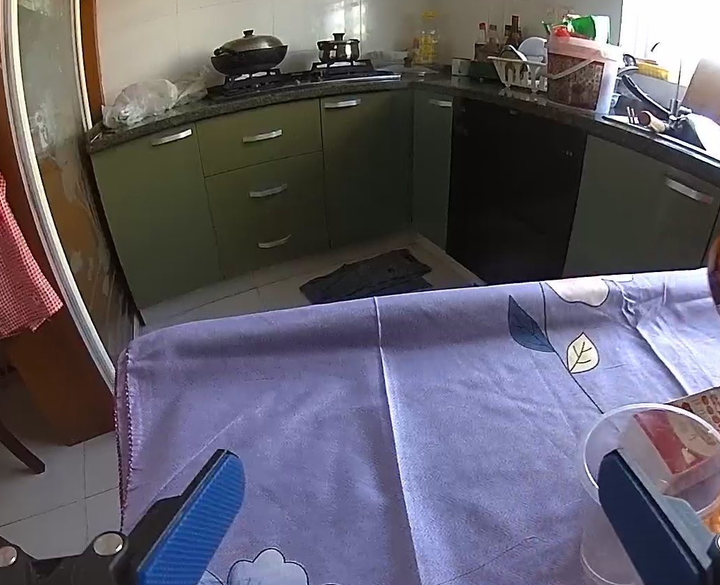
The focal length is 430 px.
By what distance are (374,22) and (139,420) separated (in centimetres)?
217.3

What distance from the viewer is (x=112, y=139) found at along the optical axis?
1244mm

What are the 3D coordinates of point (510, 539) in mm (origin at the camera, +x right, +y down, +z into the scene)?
(81, 137, 197)

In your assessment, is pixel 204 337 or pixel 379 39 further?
pixel 379 39

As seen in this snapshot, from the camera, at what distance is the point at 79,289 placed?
97.7 centimetres

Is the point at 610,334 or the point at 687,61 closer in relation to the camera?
the point at 610,334

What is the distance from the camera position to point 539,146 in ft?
3.616

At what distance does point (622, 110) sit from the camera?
98.3 centimetres

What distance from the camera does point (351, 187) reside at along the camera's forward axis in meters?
1.721

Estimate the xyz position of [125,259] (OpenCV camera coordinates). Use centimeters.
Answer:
(-90.9, -14.7, 147.4)

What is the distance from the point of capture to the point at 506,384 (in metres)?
0.298

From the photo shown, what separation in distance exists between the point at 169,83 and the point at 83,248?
0.838 m

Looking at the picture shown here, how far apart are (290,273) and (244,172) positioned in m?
0.490

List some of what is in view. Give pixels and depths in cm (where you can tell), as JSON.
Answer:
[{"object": "printed packet", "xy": [716, 409], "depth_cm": 21.1}, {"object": "purple tablecloth", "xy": [424, 402], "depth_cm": 29.1}, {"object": "clear plastic cup", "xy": [687, 469]}]

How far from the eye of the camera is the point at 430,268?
1.789m

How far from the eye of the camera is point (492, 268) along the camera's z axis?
149.3cm

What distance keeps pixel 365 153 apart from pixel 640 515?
171.1 centimetres

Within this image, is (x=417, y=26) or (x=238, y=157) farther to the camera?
(x=417, y=26)
